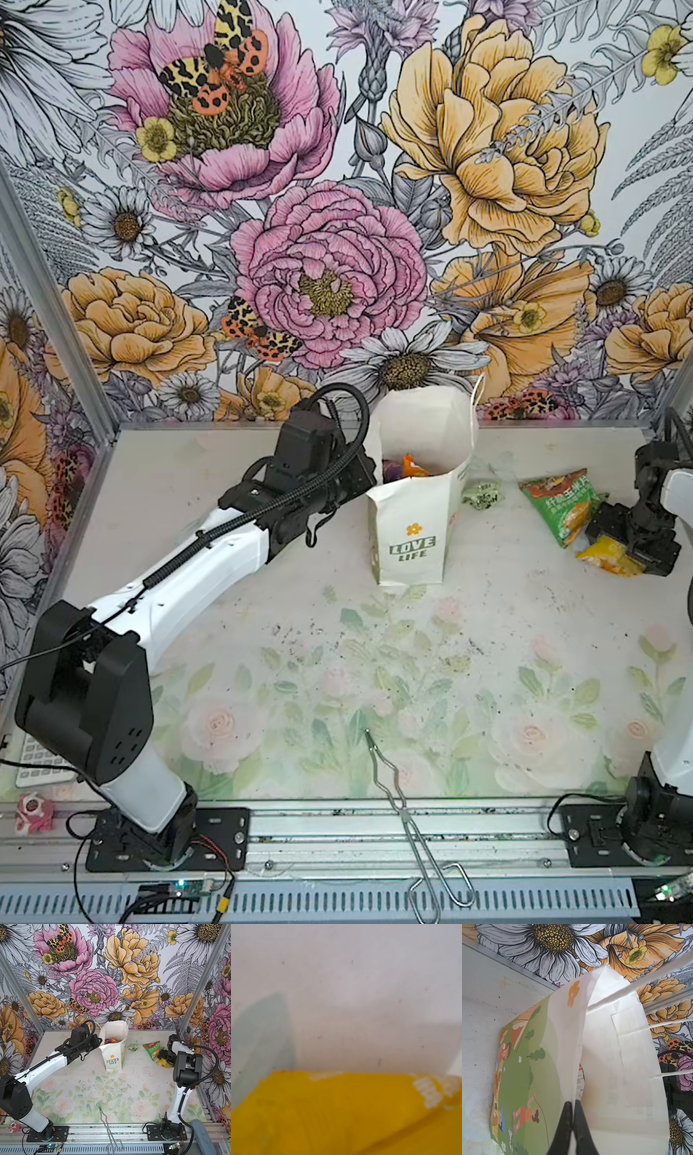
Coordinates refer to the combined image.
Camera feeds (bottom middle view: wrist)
Estimate depth: the spot at x=324, y=1012. Roughly is fine. Write numbers in words.
=> Eight centimetres
What depth would a depth sensor at the camera report for the spot at x=431, y=1039? Roughly is fine. Write numbers in words.
=> Nine centimetres
Check: the spot at x=305, y=1012 nearer than 10 centimetres to camera? True or false?
=> True
distance from camera to the spot at x=342, y=1063? Roughly is fine. Write numbers in words.
=> Nine centimetres
